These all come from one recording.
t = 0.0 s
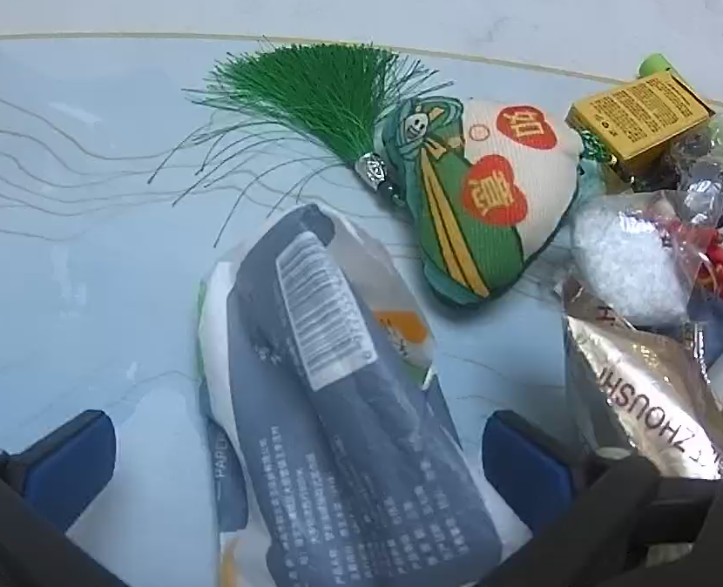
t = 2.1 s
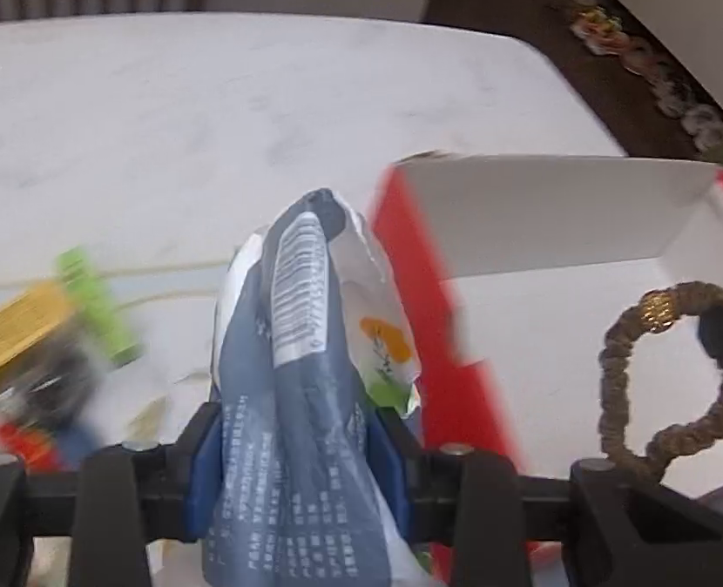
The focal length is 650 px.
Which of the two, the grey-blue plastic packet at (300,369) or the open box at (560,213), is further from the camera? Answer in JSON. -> {"estimate": "open box"}
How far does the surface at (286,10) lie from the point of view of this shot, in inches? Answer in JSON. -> {"estimate_in": 52.5}
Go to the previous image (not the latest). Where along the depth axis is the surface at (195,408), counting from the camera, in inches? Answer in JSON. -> {"estimate_in": 7.4}
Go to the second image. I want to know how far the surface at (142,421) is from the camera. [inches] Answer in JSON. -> {"estimate_in": 13.2}
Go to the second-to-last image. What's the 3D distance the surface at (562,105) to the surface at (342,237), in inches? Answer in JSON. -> {"estimate_in": 7.2}
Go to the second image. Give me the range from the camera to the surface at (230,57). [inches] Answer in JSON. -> {"estimate_in": 21.2}
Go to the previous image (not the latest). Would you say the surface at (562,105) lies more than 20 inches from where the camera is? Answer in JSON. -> {"estimate": false}
